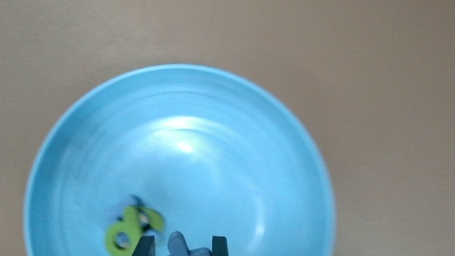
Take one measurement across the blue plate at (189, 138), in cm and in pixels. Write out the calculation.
Physical span: about 19.2 cm
Edge pixels: (30, 174), (328, 178)
Span in pixels = sqrt((328 - 30)^2 + (178 - 174)^2) = 298 px
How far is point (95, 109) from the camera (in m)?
0.211
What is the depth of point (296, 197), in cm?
21.3
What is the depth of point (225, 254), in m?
0.140
